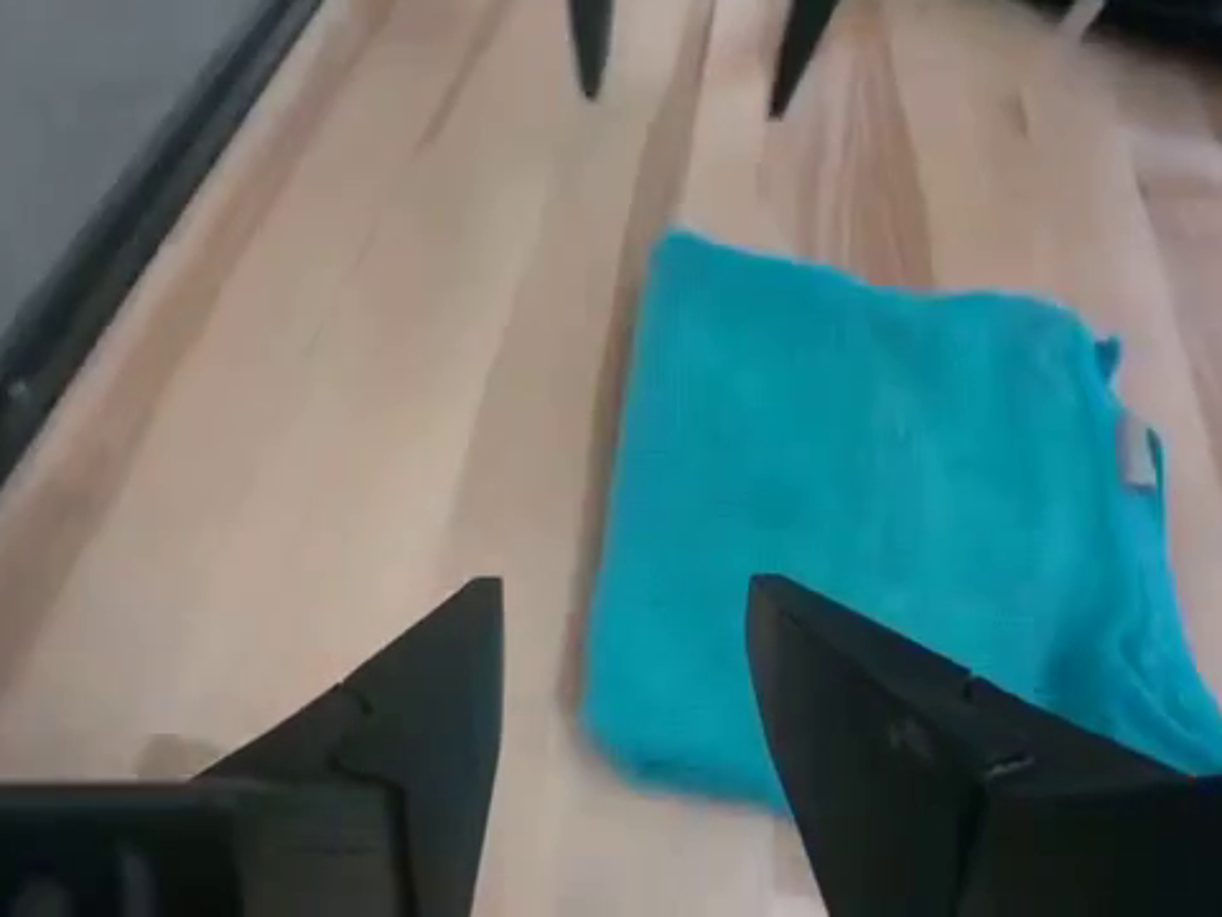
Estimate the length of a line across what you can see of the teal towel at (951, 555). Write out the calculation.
Actual size: about 14.1 cm
Edge pixels: (611, 501), (1172, 591)
Size in pixels = sqrt((1172 - 611)^2 + (591 - 501)^2) = 568 px
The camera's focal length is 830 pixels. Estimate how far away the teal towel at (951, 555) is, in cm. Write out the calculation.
Distance = focal length * actual size / size in pixels = 830 * 14.1 / 568 = 20.6 cm
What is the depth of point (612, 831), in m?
0.17
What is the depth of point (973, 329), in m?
0.25
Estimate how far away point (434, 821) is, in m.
0.07
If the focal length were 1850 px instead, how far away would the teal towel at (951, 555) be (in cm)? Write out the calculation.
Distance = focal length * actual size / size in pixels = 1850 * 14.1 / 568 = 45.9 cm
